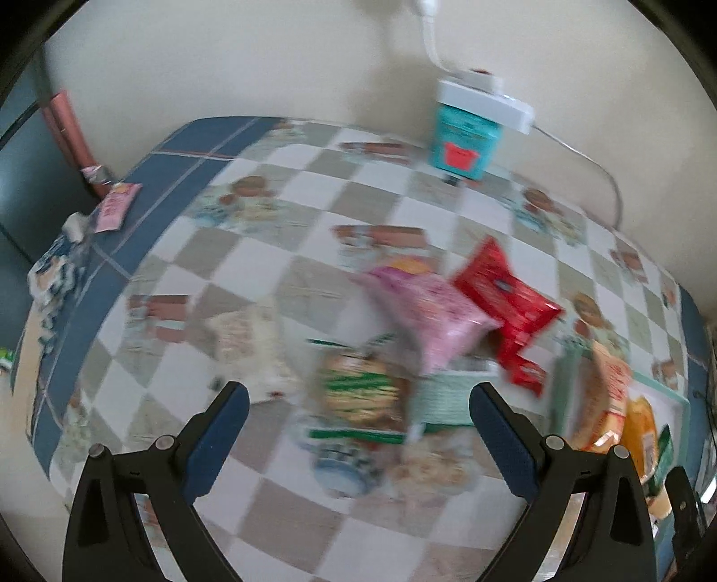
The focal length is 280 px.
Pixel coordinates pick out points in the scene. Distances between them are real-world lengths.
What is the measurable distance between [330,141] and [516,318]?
0.345 metres

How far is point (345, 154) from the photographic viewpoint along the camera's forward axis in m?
0.336

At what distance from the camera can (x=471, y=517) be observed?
15.2 centimetres

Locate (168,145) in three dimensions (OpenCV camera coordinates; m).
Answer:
(-0.389, -0.335, 0.393)

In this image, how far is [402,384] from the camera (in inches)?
7.89

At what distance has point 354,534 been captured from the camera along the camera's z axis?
5.87 inches

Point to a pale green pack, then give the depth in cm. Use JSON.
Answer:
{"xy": [448, 399], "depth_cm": 17.1}

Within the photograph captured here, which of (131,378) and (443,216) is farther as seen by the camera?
(443,216)

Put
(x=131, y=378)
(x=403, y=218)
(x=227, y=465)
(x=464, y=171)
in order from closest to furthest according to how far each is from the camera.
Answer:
(x=227, y=465) < (x=131, y=378) < (x=403, y=218) < (x=464, y=171)

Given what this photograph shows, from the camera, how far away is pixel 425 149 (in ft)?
1.149

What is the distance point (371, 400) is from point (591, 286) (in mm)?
300

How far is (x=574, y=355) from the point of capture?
17.9 cm

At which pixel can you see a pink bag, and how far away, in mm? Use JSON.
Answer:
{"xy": [430, 309], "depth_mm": 174}

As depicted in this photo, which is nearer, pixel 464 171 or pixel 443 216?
pixel 443 216

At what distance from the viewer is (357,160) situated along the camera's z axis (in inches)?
12.96

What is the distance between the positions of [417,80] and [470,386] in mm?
384

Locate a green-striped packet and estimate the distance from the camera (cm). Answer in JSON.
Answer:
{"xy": [359, 390], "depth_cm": 17.9}

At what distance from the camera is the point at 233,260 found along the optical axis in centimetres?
25.3

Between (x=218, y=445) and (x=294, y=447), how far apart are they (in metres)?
0.119

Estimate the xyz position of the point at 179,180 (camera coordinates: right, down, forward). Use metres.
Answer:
(-0.274, -0.195, 0.325)

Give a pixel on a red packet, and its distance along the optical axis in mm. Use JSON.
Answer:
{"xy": [507, 291], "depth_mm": 176}
